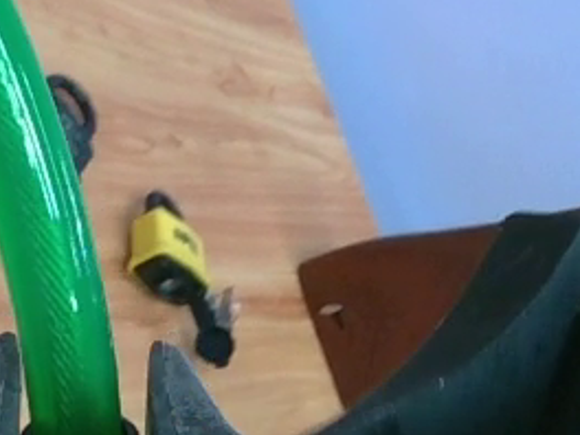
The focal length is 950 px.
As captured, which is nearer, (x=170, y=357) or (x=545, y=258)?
(x=170, y=357)

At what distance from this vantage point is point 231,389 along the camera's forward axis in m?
0.552

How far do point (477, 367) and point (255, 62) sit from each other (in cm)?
59.5

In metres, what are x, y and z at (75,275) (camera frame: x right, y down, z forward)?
(-0.027, 0.007, 0.117)

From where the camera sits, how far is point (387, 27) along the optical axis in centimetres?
90.7

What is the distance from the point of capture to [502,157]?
852 millimetres

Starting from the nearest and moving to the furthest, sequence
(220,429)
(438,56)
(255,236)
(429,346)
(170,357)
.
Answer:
(220,429), (170,357), (429,346), (255,236), (438,56)

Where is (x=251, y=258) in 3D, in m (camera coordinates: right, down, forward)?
(-0.027, 0.027, 0.631)

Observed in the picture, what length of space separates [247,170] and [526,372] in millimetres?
483

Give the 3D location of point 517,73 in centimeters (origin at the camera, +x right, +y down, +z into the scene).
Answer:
(18.3, -11.9, 84.9)

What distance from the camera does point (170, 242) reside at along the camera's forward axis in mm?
511

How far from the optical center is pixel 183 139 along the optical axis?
0.624 m

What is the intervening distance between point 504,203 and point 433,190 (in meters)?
0.062

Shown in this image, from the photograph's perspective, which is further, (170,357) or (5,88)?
(170,357)

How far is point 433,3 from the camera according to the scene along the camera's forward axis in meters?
0.887

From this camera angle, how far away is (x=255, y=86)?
74.7 centimetres

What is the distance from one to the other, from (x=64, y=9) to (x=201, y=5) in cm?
17.6

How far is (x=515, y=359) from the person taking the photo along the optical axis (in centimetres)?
20.4

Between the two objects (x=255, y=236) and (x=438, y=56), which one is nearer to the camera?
(x=255, y=236)

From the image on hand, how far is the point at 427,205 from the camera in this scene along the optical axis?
2.892ft

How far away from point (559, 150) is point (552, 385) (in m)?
0.644

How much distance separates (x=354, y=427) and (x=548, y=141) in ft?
2.268

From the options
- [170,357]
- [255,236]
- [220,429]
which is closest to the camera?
[220,429]
